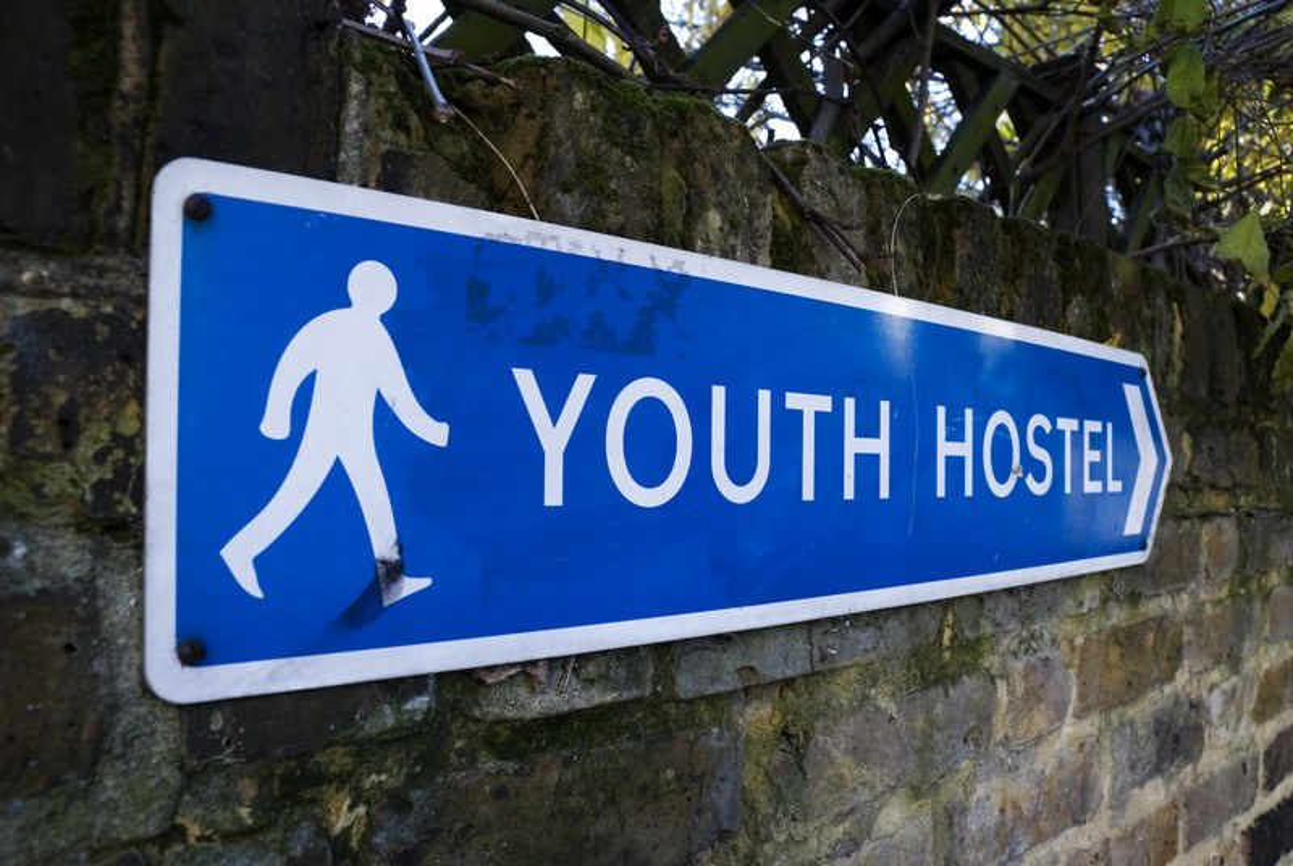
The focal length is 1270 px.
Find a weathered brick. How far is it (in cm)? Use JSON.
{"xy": [304, 719], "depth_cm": 86.2}
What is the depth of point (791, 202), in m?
1.201
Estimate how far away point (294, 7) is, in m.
0.862
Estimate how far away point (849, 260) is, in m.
1.250
